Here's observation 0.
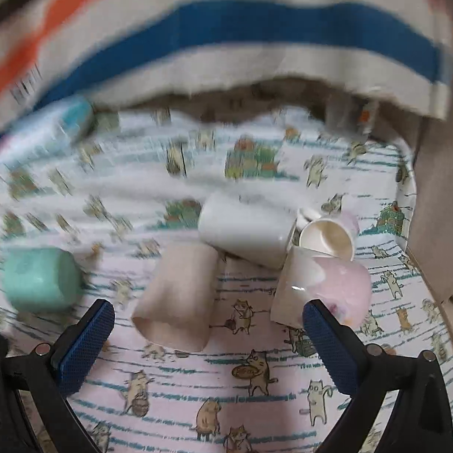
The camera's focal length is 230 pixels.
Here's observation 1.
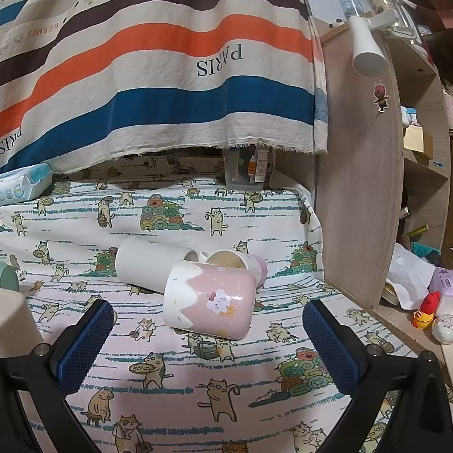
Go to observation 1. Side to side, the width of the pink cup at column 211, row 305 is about 0.092 m.
